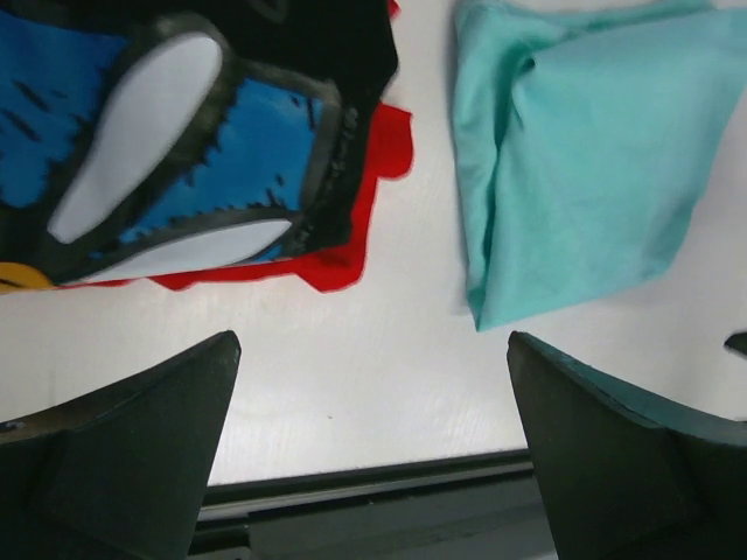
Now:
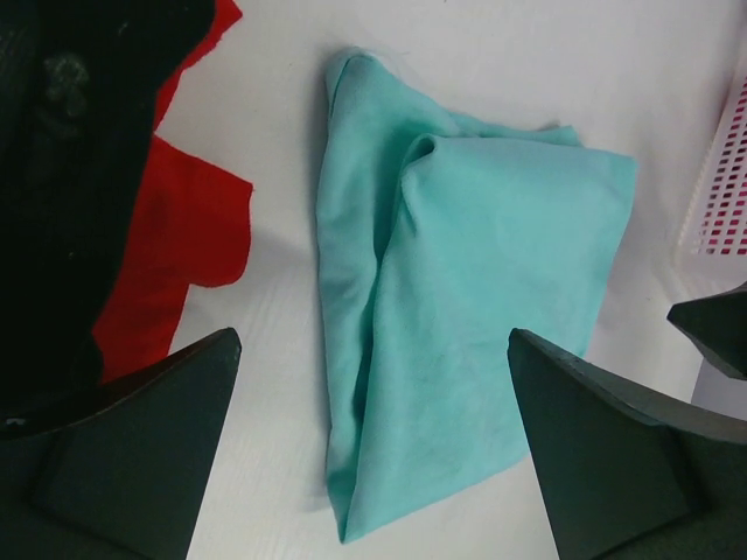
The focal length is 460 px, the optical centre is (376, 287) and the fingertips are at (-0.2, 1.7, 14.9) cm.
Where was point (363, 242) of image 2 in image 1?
[486, 137]
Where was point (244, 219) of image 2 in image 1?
[408, 136]
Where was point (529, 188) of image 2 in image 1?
[625, 72]
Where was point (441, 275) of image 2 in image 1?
[545, 154]
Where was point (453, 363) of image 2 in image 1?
[556, 216]
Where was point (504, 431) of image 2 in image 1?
[601, 268]
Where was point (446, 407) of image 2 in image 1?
[550, 248]
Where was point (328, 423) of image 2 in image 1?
[467, 259]
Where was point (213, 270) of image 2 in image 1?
[391, 168]
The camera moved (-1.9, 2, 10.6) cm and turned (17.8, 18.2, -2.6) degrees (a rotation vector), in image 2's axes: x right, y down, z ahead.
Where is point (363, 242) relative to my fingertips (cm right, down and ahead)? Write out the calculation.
Same point in image 1: (486, 137)
Lens distortion: small
Corrected for the turn = (486, 137) rotated by (-17.8, -18.2, 2.6) degrees = (338, 289)
Disparity in y = 289 - 242 = 47 px
Pixels from centre = 289 - 287 = 2 px
Depth = (focal length · move down - pixels from centre · move ahead) / disparity = (460 · 2 - 2 · 10.6) / 47 = (920 - 21.2) / 47 = 898.8 / 47 = 19.1 cm
Right of the camera = (x - centre x) · depth / focal length = (363 - 376) · 19.1 / 460 = -0.5 cm
Down from the camera = (y - centre y) · depth / focal length = (242 - 287) · 19.1 / 460 = -1.9 cm
From the fingertips = (right, down, depth) - fingertips = (-0.5, -1.9, 19.1) - (-0.2, 1.7, 14.9) = (-0.3, -3.6, 4.2) cm
Is that point where the fingertips would close? no
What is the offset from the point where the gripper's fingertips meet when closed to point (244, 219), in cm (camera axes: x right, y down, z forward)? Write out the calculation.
Same point in image 1: (408, 136)
Lens distortion: small
Corrected for the turn = (408, 136) rotated by (-17.8, -18.2, 2.6) degrees = (264, 281)
Disparity in y = 281 - 219 = 62 px
Pixels from centre = 281 - 287 = -6 px
Depth = (focal length · move down - pixels from centre · move ahead) / disparity = (460 · 2 - (-6) · 10.6) / 62 = (920 - (-63.6)) / 62 = 983.6 / 62 = 15.9 cm
Right of the camera = (x - centre x) · depth / focal length = (244 - 376) · 15.9 / 460 = -4.6 cm
Down from the camera = (y - centre y) · depth / focal length = (219 - 287) · 15.9 / 460 = -2.4 cm
From the fingertips = (right, down, depth) - fingertips = (-4.6, -2.4, 15.9) - (-0.2, 1.7, 14.9) = (-4.4, -4.1, 1.0) cm
Is that point where the fingertips would close? no
